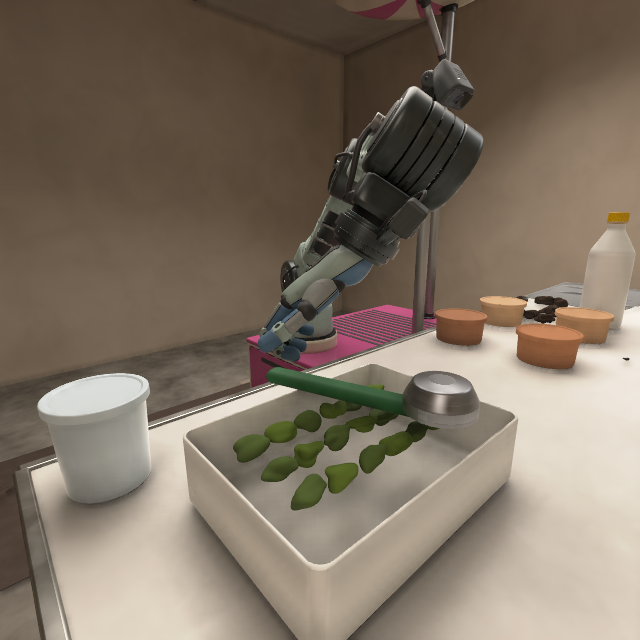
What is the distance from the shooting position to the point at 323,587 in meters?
0.21

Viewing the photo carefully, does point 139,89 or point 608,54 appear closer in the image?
point 608,54

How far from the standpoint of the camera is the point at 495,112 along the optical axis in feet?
8.98

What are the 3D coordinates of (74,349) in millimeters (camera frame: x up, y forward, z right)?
(-201, 2626, -1674)

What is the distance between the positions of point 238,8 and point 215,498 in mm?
3520

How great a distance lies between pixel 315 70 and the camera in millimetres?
3476

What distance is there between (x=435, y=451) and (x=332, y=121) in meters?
3.88

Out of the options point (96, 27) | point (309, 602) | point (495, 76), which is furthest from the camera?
point (495, 76)

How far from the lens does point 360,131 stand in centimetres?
366.4

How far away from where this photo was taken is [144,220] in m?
2.77

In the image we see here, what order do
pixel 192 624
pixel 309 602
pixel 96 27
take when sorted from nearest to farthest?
pixel 309 602 < pixel 192 624 < pixel 96 27

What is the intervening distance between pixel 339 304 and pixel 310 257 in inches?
129.14

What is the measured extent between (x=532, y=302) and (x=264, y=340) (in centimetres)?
109.1

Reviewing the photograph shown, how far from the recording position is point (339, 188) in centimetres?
70.8

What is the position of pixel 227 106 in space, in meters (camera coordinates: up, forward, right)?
(1.667, 3.007, -0.722)

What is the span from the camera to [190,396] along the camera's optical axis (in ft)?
7.37

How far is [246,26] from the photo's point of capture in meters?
2.99

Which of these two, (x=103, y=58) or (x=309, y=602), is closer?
(x=309, y=602)

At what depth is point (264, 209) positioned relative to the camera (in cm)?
339.9

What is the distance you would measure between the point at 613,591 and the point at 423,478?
0.512ft

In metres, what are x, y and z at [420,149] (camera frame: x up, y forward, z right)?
(0.136, 0.308, 0.080)

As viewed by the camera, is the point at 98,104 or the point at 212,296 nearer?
the point at 98,104

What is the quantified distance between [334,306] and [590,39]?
284.3 cm
